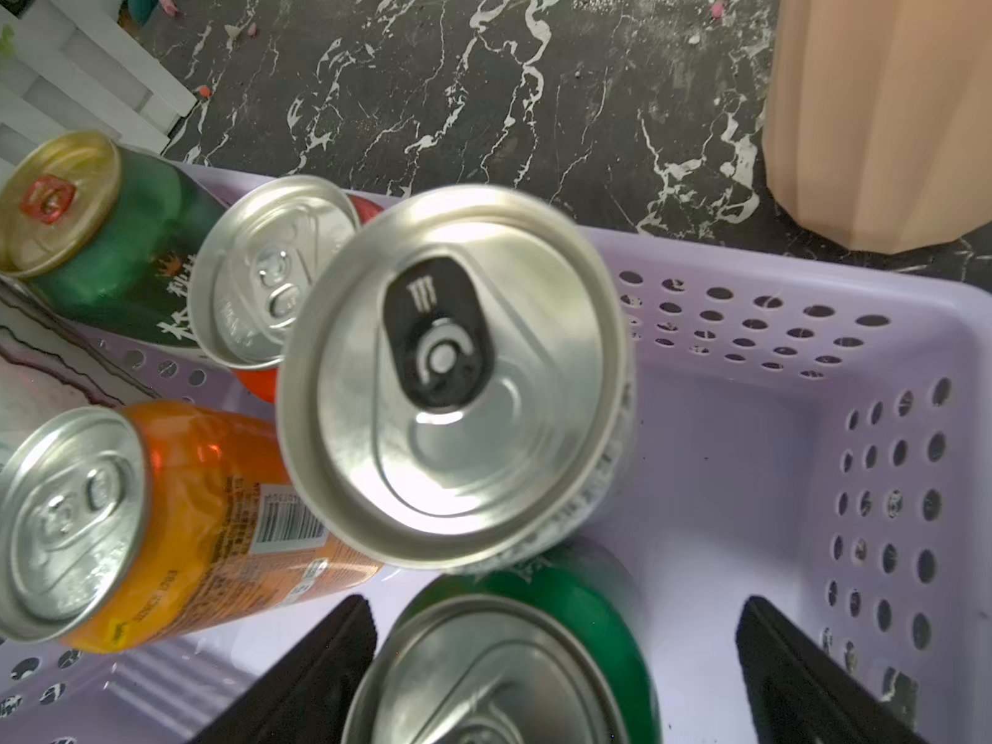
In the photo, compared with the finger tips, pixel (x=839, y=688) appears lower.
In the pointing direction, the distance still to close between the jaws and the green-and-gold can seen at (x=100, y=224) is 8 cm.
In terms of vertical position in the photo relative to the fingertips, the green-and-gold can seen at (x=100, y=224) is further up.
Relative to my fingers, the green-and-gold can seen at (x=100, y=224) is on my left.
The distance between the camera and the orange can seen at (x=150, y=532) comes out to 11 cm.
